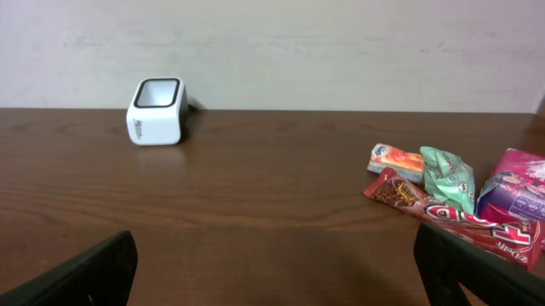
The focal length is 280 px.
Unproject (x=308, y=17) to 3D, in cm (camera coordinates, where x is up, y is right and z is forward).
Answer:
(25.6, 7.3, 52.2)

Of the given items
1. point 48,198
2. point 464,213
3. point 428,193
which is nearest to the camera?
point 464,213

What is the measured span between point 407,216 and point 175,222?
28.2 centimetres

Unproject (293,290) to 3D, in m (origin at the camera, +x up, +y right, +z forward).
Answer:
(-0.129, 0.022, 0.257)

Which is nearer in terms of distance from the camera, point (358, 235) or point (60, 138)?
point (358, 235)

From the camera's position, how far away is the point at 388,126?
55.2cm

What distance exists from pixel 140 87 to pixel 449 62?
24.04 inches

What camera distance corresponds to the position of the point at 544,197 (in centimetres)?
28.4

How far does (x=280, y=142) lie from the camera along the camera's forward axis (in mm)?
497

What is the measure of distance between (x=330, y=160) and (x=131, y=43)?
1.489 ft

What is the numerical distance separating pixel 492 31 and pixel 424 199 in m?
0.436

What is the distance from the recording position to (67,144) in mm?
493

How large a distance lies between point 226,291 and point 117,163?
297mm

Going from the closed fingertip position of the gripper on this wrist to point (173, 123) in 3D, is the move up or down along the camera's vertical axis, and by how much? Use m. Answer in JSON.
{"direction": "up", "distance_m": 0.083}

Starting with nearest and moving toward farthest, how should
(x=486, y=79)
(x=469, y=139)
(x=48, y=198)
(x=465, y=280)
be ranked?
1. (x=465, y=280)
2. (x=48, y=198)
3. (x=469, y=139)
4. (x=486, y=79)

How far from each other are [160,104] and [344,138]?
331 millimetres

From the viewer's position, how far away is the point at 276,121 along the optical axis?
0.572m

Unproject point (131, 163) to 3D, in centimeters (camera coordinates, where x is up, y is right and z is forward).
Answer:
(-1.9, -22.2, 44.2)

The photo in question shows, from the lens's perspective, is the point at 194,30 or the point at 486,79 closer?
the point at 194,30

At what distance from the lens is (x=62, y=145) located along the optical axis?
49.0cm

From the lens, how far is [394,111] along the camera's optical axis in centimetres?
61.2

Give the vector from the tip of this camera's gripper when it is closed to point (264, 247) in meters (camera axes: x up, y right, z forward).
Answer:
(-0.069, -0.006, 0.204)

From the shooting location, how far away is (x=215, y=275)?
27.0 centimetres

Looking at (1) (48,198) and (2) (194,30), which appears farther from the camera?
(2) (194,30)

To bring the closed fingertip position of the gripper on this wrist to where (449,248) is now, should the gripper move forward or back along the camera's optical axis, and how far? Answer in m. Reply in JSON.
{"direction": "back", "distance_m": 0.018}

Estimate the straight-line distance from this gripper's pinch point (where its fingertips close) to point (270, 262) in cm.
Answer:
20.3

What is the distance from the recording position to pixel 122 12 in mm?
520
